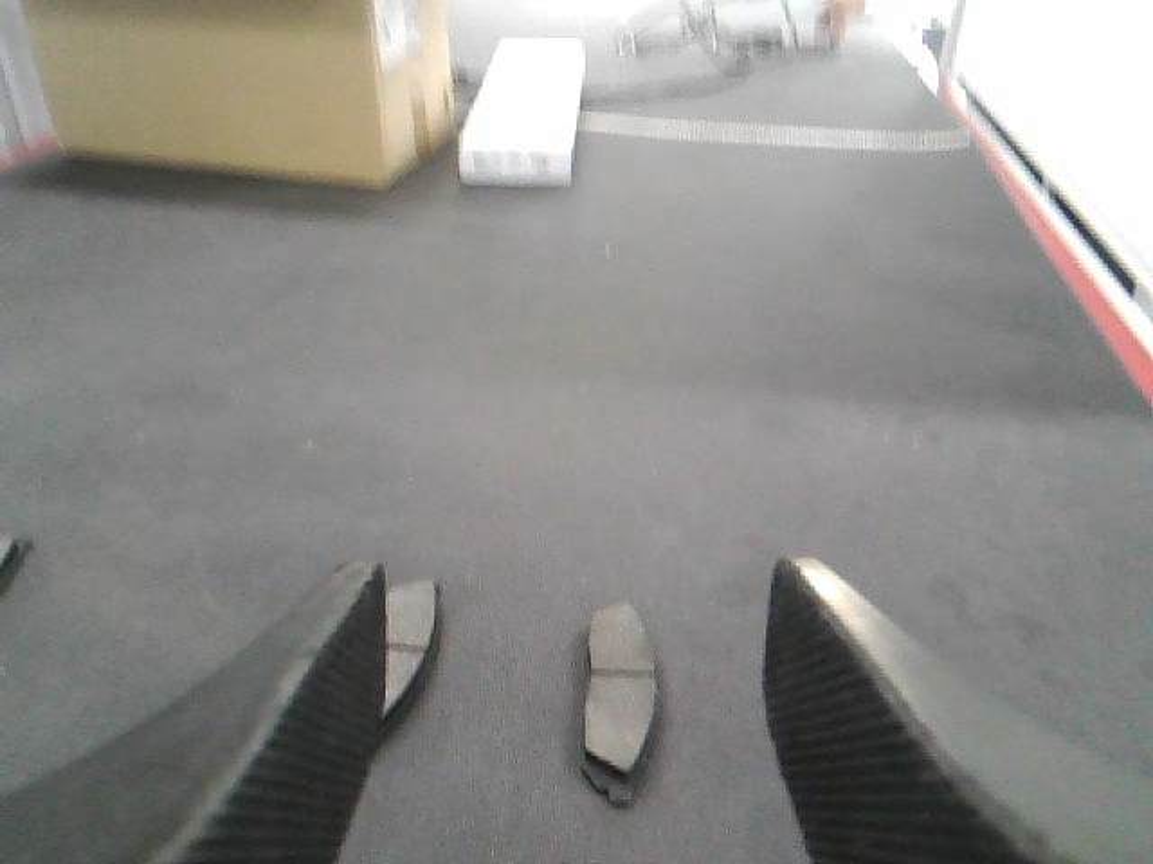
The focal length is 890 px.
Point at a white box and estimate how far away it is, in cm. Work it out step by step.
Pixel: (517, 139)
Edges: (471, 111), (579, 111)
Apparent span = 579 - 471 = 108 px
Actual span ≈ 14.5 cm
Depth = focal length · actual span / apparent span = 890 · 14.5 / 108 = 119.5 cm
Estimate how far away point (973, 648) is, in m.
0.473
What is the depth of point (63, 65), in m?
1.102
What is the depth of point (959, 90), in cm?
152.6
